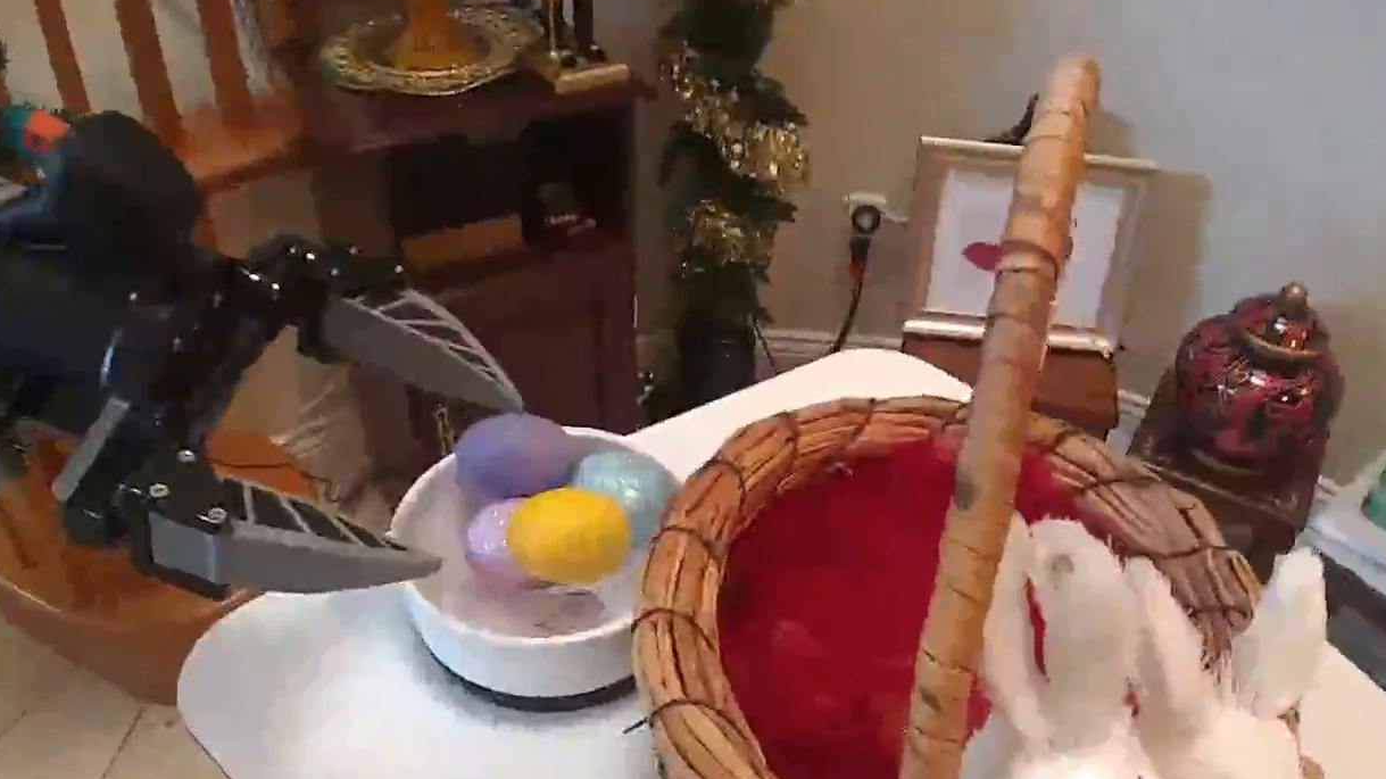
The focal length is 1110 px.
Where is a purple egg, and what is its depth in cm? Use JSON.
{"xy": [506, 458], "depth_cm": 49.3}
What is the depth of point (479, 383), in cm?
39.7
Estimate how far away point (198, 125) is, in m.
1.286
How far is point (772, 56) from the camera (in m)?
1.547
